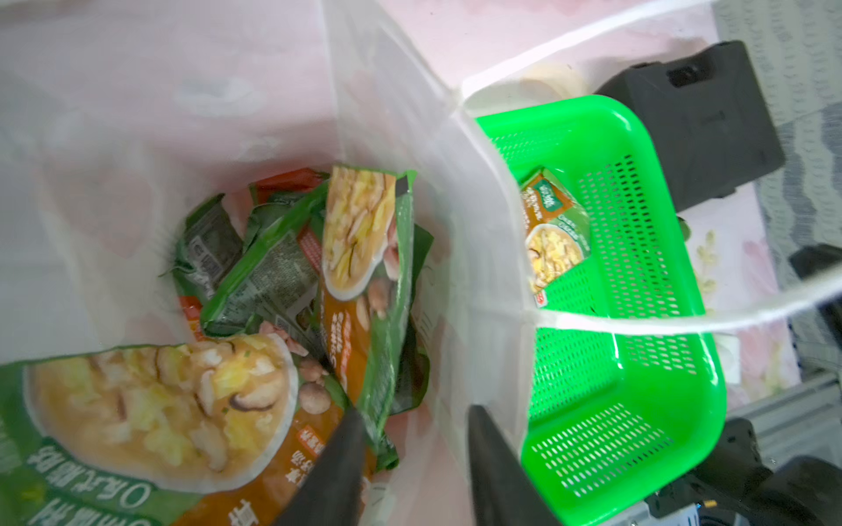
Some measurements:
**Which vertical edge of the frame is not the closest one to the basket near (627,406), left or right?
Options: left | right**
left

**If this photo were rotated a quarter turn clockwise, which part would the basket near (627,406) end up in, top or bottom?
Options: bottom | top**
bottom

